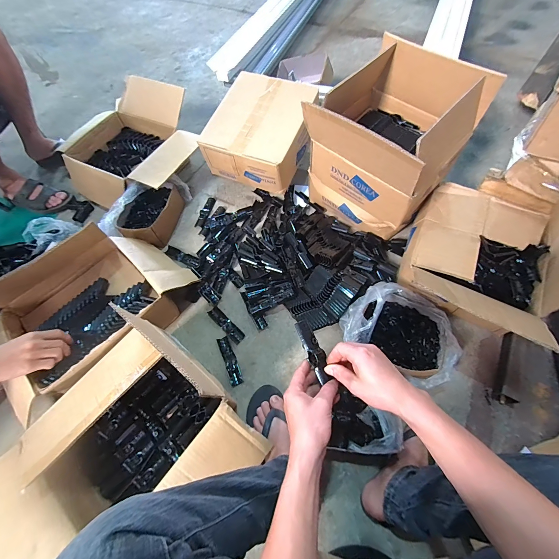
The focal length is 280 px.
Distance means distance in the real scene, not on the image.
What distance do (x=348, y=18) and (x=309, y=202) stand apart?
1.502 metres

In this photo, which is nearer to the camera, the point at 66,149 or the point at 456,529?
the point at 456,529

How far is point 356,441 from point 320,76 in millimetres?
1217

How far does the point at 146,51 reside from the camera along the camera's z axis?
162.0 cm

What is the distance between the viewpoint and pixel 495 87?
0.620m

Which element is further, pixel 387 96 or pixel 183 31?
pixel 183 31

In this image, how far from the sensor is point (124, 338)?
2.177ft

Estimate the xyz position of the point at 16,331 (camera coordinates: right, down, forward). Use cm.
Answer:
(-67.7, 13.2, 73.6)

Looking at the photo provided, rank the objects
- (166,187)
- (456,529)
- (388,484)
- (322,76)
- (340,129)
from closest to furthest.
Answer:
(456,529) → (388,484) → (340,129) → (166,187) → (322,76)

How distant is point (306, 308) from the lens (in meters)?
0.775

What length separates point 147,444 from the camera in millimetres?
654

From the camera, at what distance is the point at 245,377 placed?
28.97 inches

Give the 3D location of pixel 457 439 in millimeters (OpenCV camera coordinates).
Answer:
(215, 192, 348)

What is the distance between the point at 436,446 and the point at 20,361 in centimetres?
73.7

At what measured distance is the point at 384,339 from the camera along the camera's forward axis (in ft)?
2.265

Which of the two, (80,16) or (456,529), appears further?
(80,16)

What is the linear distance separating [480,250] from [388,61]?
54.8 cm

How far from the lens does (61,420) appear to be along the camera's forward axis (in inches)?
22.67

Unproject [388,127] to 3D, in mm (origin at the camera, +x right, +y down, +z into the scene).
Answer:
(313, -439, 799)

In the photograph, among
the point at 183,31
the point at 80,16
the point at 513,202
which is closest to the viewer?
the point at 513,202

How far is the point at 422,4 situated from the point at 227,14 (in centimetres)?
125.6

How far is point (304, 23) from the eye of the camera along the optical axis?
1.546 metres

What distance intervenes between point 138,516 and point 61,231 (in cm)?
96.9
